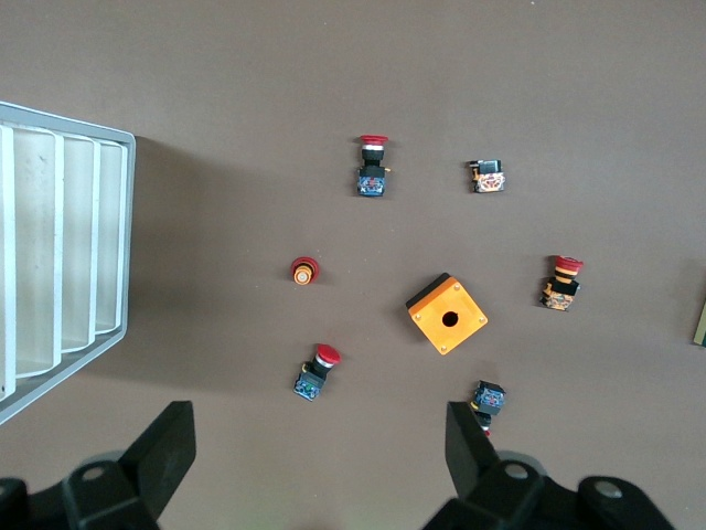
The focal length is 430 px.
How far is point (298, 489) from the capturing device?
686mm

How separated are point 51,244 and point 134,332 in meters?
0.216

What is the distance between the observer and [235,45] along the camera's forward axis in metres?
0.550

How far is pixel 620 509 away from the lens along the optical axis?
0.299 ft

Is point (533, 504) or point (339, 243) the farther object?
point (339, 243)

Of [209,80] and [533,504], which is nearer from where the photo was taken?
[533,504]

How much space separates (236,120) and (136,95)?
133 mm

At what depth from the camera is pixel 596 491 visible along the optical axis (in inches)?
3.87

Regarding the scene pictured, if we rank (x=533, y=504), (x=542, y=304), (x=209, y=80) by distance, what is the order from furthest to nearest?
(x=542, y=304), (x=209, y=80), (x=533, y=504)

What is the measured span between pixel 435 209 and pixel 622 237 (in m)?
0.282

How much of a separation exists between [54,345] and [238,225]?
257 mm

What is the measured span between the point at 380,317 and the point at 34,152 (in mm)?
452

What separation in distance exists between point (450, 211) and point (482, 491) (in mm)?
530

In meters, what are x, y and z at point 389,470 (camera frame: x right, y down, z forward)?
(0.054, 0.323, 0.685)

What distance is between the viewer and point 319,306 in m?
0.624

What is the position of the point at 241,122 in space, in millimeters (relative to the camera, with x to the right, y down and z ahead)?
(-154, -197, 569)

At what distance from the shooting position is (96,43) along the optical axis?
1.781 feet

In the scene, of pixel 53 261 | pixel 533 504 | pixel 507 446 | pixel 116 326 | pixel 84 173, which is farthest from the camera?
pixel 507 446

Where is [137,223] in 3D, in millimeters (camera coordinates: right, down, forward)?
(-304, -64, 590)

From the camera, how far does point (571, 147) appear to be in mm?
592

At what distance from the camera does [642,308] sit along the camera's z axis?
2.115ft

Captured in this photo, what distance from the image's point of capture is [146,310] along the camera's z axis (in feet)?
2.021

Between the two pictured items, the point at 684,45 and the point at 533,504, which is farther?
the point at 684,45
